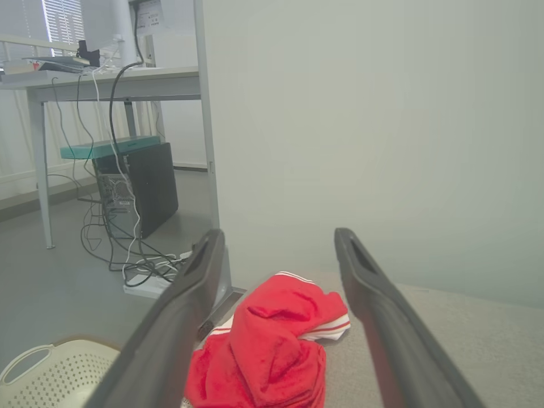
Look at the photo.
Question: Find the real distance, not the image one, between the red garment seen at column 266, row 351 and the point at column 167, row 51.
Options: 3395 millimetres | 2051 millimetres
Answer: 3395 millimetres

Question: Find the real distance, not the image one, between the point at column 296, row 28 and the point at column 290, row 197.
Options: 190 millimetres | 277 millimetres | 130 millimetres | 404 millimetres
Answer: 404 millimetres

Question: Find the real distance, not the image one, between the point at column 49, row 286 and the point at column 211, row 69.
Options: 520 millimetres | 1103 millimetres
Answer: 1103 millimetres

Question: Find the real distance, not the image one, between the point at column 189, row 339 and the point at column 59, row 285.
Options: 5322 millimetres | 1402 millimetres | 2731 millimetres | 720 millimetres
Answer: 1402 millimetres

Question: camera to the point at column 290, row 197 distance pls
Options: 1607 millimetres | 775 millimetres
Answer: 775 millimetres

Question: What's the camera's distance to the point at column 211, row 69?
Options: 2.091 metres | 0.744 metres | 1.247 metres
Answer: 0.744 metres

